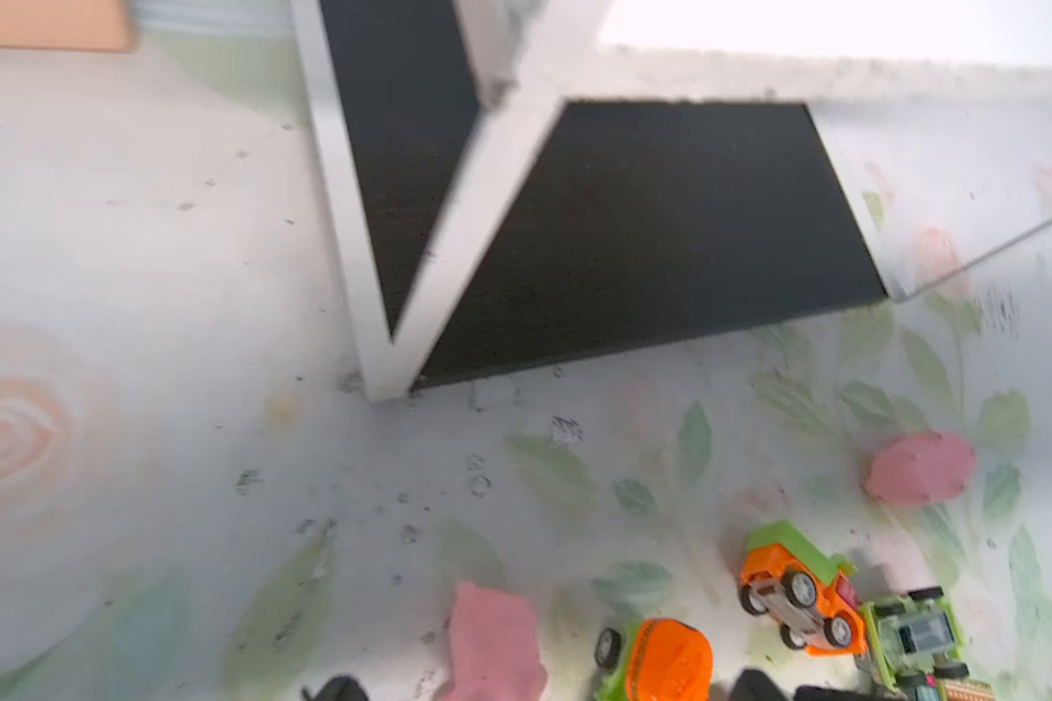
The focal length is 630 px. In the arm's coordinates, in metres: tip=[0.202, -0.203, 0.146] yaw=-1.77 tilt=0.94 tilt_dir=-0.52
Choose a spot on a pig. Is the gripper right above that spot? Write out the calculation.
Pig: at (488, 697)
Where the gripper would land: (386, 646)
Offset right in the picture ≈ 0.026 m
Offset up in the picture ≈ -0.012 m
Picture right, in the arm's axes = (cos(yaw), sin(yaw)) = (cos(-1.77), sin(-1.77)) = (-0.198, -0.980)
Picture up, in the arm's axes = (-sin(yaw), cos(yaw)) = (0.980, -0.198)
Move = offset right * picture right + offset up * picture up = 0.026 * (-0.198, -0.980) + (-0.012) * (0.980, -0.198) = (-0.017, -0.023) m
New position = tip + move = (0.202, -0.203) + (-0.017, -0.023) = (0.185, -0.226) m
Length of the move = sqrt((-0.017)^2 + (-0.023)^2) = 0.029 m
Lined up (within 0.02 m)? 0.029 >= 0.02, so no
